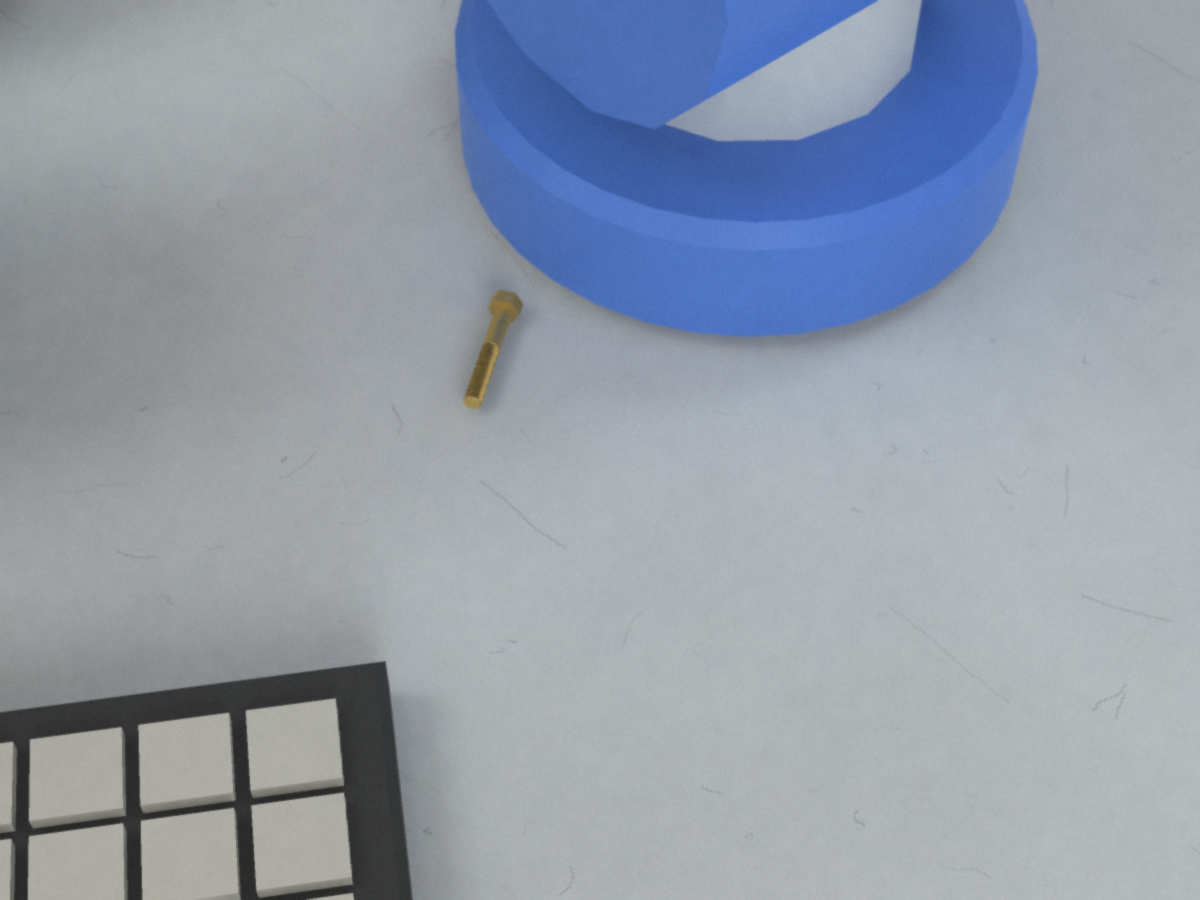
In this image, the depth of the bolt @ x=492, y=344 is roughly 17 inches.
In this image, the depth of the spot at x=954, y=1 is roughly 18 inches.
In this image, the depth of the spot at x=753, y=350 is roughly 17 inches.
